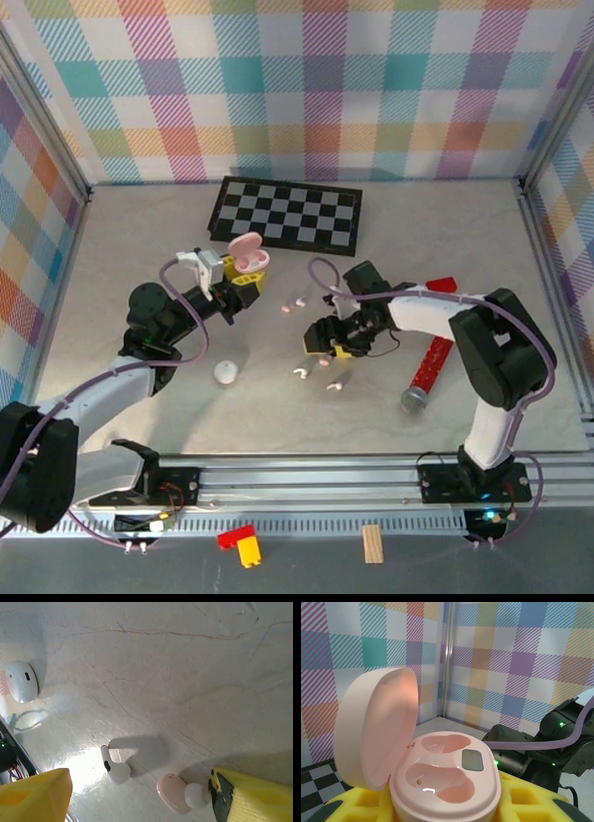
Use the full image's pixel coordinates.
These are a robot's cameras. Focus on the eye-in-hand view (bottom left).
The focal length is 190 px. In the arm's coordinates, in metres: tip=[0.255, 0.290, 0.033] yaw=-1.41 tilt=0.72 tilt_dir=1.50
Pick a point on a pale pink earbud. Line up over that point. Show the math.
Pale pink earbud: at (174, 793)
Where the gripper would land: (167, 757)
Offset right in the image ≈ 0.012 m
Offset up in the image ≈ -0.010 m
Image right, in the arm's axes = (cos(yaw), sin(yaw)) = (cos(-1.41), sin(-1.41)) = (0.160, -0.987)
Image up, in the arm's axes = (-sin(yaw), cos(yaw)) = (0.987, 0.160)
Move = offset right · image right + offset up · image up = 0.012 · (0.160, -0.987) + (-0.010) · (0.987, 0.160) = (-0.008, -0.013) m
Target = tip + move = (0.255, 0.290) + (-0.008, -0.013) = (0.247, 0.277) m
Length of the move = √((-0.008)² + (-0.013)²) = 0.015 m
Lined up before moving (within 0.02 m)? 0.015 < 0.02, so yes
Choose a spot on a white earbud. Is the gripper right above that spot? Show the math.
White earbud: at (114, 766)
Where the gripper would land: (167, 757)
Offset right in the image ≈ -0.036 m
Offset up in the image ≈ -0.016 m
Image right, in the arm's axes = (cos(yaw), sin(yaw)) = (cos(-1.41), sin(-1.41)) = (0.160, -0.987)
Image up, in the arm's axes = (-sin(yaw), cos(yaw)) = (0.987, 0.160)
Move = offset right · image right + offset up · image up = -0.036 · (0.160, -0.987) + (-0.016) · (0.987, 0.160) = (-0.022, 0.033) m
Target = tip + move = (0.255, 0.290) + (-0.022, 0.033) = (0.233, 0.323) m
Length of the move = √((-0.022)² + 0.033²) = 0.040 m
Lined up (within 0.02 m)? 0.040 ≥ 0.02, so no
